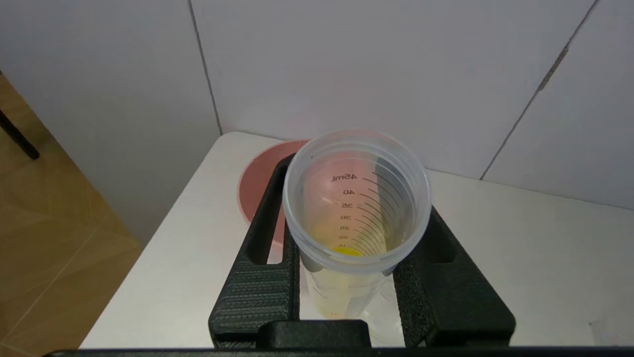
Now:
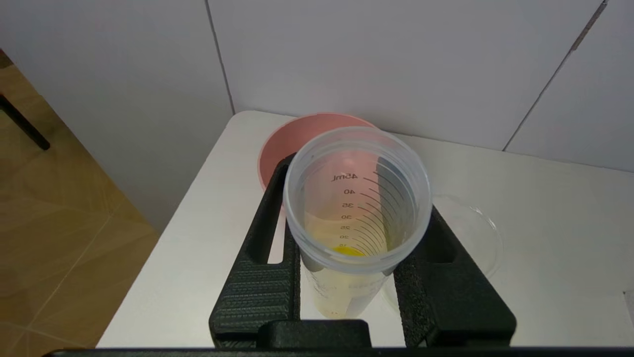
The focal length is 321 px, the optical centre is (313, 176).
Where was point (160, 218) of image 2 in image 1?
[146, 233]
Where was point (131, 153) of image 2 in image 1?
[118, 168]
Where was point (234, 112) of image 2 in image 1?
[221, 132]
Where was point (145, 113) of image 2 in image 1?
[134, 129]
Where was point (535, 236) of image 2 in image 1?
[509, 264]
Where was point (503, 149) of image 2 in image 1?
[481, 178]
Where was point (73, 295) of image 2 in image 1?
[51, 309]
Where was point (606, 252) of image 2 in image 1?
[576, 282]
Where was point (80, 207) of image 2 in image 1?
[65, 218]
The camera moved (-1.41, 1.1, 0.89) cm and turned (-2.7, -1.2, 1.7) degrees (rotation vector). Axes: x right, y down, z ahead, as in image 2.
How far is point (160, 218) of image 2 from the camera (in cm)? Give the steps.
In image 1: (146, 233)
Lens distortion: small
With the camera's turn undone = (146, 233) rotated by (2.7, 1.2, -1.7) degrees = (157, 222)
Parallax in y = 222 − 218 = 4 px, too small to triangulate
Estimated depth ≈ 94.8 cm
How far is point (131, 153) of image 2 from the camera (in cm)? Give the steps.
In image 1: (118, 168)
Lens distortion: small
With the camera's turn undone = (118, 168) rotated by (2.7, 1.2, -1.7) degrees = (126, 159)
Parallax in y = 159 − 153 = 6 px, too small to triangulate
Estimated depth ≈ 68.7 cm
